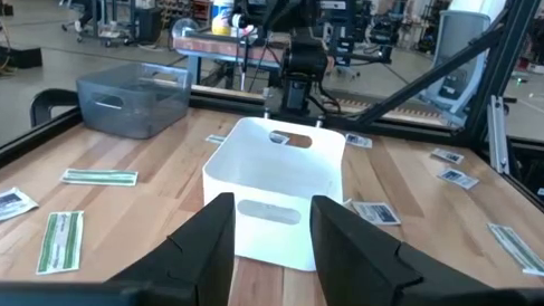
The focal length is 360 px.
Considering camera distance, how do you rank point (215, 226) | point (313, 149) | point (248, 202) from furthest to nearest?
point (313, 149) → point (248, 202) → point (215, 226)

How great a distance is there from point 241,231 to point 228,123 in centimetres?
39.1

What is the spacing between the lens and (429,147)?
2.378ft

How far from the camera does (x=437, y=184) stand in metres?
0.57

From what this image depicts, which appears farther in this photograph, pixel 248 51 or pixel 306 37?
pixel 248 51

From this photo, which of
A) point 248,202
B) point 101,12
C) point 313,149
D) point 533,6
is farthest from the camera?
point 101,12

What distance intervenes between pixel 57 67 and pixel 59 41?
20.78 inches

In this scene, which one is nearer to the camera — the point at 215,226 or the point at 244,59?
the point at 215,226

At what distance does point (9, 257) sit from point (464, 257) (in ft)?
1.49

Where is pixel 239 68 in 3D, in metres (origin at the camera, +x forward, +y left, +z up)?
(1.849, 0.170, 0.433)

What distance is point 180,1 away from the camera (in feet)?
13.77

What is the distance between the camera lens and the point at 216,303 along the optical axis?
72mm

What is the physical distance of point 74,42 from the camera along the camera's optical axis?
4187 millimetres

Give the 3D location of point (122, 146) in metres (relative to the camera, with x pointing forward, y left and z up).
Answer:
(0.538, 0.229, 0.010)

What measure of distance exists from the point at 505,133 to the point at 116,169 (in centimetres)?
67.9

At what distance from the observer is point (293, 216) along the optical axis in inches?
12.91

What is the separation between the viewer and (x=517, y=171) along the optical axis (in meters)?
0.70

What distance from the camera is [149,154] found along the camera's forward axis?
20.75 inches

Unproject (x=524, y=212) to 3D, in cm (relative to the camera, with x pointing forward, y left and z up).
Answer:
(52.9, -35.2, -8.4)

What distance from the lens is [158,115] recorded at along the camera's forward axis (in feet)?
1.93

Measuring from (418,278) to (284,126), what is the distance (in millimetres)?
432

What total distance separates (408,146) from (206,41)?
4.480 ft

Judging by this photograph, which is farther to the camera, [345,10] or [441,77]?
[441,77]
